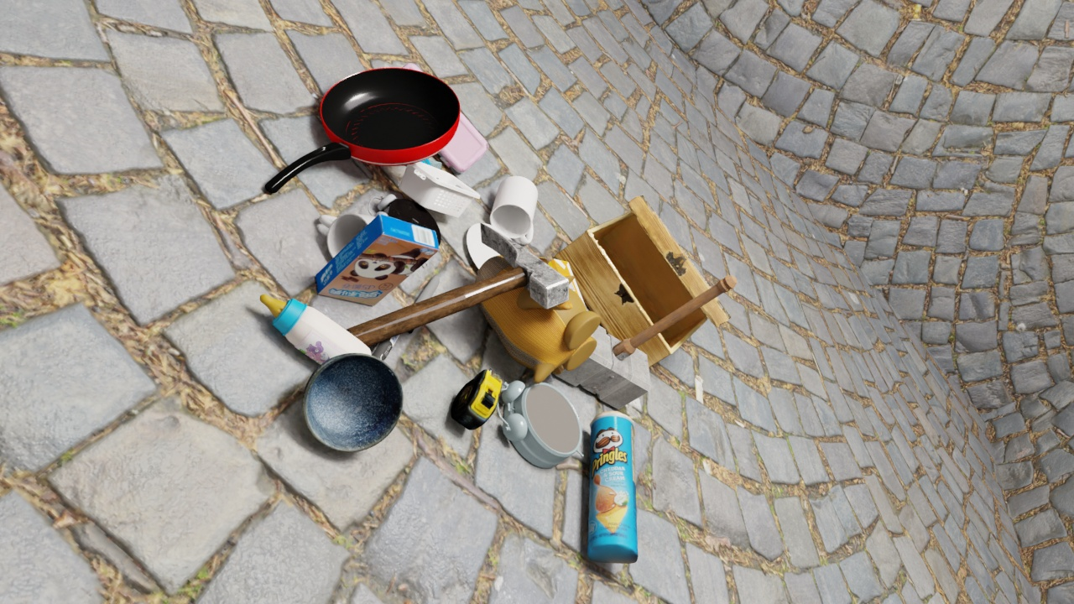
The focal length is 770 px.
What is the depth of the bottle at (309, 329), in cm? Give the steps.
Opposite edges: (260, 295), (371, 353)
Real span ≈ 14.9 cm
Apparent span = √((371 − 260)² + (353 − 295)²) = 125 px
Depth = focal length × real span / apparent span = 770 × 14.9 / 125 = 91.8 cm
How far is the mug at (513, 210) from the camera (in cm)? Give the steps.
Opposite edges: (517, 175), (517, 242)
Real span ≈ 11.9 cm
Apparent span = 242 − 175 = 67 px
Depth = focal length × real span / apparent span = 770 × 11.9 / 67 = 136.8 cm
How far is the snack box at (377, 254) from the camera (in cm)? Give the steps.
Opposite edges: (334, 298), (418, 225)
Real span ≈ 14.2 cm
Apparent span = √((418 − 334)² + (298 − 225)²) = 111 px
Depth = focal length × real span / apparent span = 770 × 14.2 / 111 = 98.5 cm
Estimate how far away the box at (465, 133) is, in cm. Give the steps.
Opposite edges: (403, 66), (481, 158)
Real span ≈ 21.1 cm
Apparent span = √((481 − 403)² + (158 − 66)²) = 121 px
Depth = focal length × real span / apparent span = 770 × 21.1 / 121 = 134.3 cm
